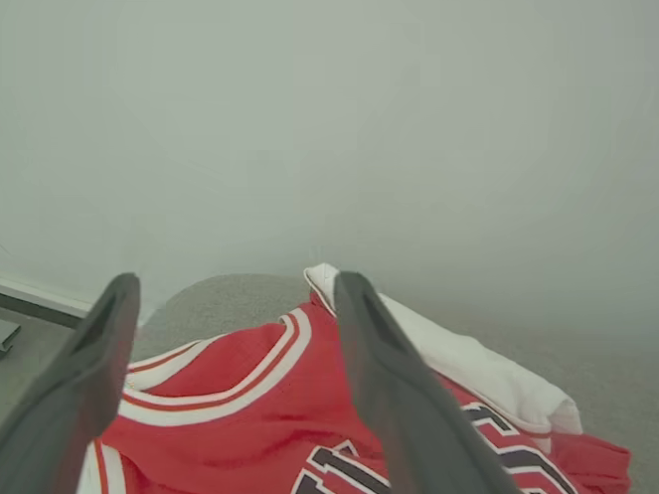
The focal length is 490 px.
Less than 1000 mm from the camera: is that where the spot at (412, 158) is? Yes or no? yes
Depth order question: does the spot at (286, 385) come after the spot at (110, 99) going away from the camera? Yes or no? no
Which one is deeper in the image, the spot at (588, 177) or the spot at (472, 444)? the spot at (588, 177)
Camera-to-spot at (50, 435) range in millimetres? 62 mm
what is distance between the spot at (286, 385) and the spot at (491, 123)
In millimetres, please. 306 mm
